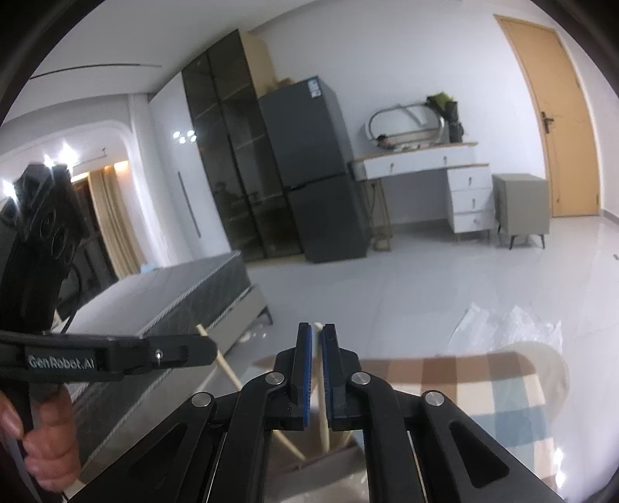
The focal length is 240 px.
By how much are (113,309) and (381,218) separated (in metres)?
2.082

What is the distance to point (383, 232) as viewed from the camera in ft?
6.651

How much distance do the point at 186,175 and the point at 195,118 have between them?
0.600 metres

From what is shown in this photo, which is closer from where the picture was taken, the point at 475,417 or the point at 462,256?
the point at 475,417

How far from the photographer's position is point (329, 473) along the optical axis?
0.154 metres

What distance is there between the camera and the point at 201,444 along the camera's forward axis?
4.7 centimetres

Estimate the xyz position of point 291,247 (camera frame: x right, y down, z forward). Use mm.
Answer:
(-206, -184, 2035)

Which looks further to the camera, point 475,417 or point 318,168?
point 318,168

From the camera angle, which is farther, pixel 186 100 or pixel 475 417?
pixel 186 100

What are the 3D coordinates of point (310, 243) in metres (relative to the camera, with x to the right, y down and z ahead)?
(-0.040, -0.198, 1.833)

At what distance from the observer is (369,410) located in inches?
2.45

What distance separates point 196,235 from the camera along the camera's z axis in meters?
2.350

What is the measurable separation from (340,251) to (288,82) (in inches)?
58.07

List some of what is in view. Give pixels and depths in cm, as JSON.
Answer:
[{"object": "bed", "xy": [174, 298], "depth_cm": 78.8}]

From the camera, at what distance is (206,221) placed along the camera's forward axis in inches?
87.45

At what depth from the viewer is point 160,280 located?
3.696ft

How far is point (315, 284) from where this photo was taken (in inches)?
62.12

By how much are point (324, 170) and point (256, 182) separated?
635mm
